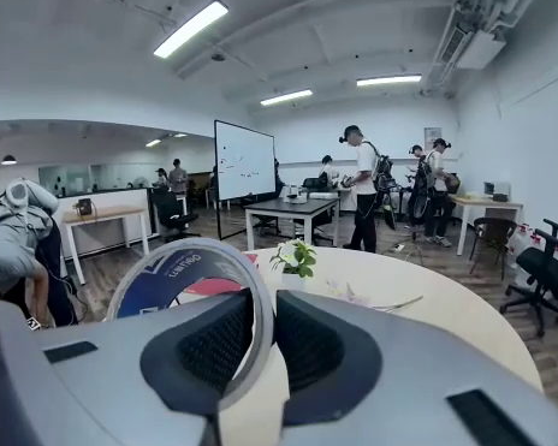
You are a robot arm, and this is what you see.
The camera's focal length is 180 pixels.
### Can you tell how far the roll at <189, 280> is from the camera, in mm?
The camera is 125 millimeters from the roll at <189, 280>.

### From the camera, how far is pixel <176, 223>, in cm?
Looks like 288.4 centimeters.

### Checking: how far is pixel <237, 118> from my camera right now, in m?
Estimated at 4.580 meters.

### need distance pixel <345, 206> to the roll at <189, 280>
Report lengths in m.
4.901 meters or so.

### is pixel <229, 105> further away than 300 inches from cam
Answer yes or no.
No.

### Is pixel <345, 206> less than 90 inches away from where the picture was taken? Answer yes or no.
No.

